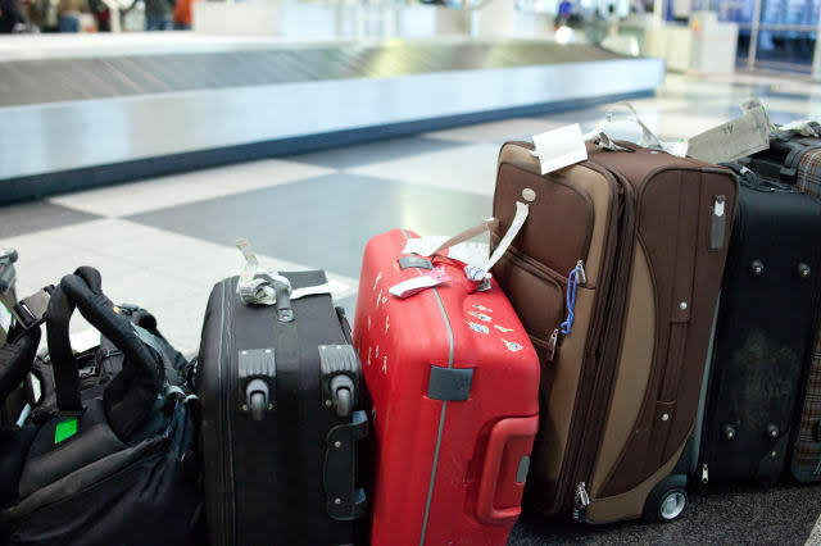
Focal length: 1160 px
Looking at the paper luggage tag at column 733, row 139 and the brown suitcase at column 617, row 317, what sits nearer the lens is the brown suitcase.
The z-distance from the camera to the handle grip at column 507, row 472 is 6.5 ft.
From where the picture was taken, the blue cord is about 6.7 ft away.
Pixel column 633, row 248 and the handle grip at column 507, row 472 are 1.5 ft apart.
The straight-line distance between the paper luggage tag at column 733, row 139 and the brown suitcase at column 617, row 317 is 2.2 ft.
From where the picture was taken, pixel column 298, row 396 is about 6.3 ft away.
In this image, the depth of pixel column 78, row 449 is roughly 6.3 ft.
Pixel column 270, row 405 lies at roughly 6.2 ft from the camera.
